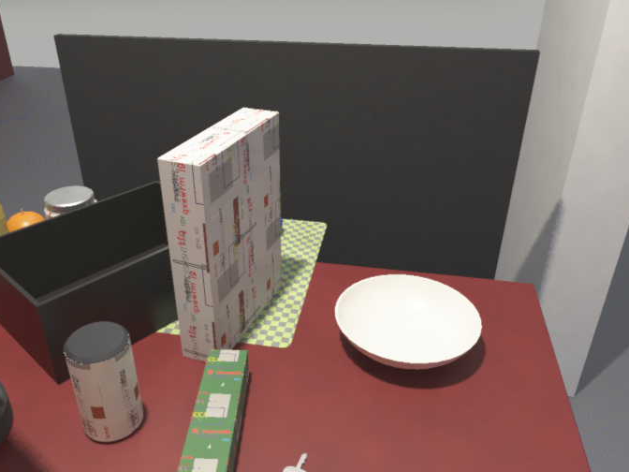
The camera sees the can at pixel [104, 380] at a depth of fifty-eight centimetres.
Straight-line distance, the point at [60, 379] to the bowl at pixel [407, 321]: forty-seven centimetres.
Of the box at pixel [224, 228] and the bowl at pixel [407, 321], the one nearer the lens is the box.
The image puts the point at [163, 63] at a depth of one hundred eighteen centimetres.
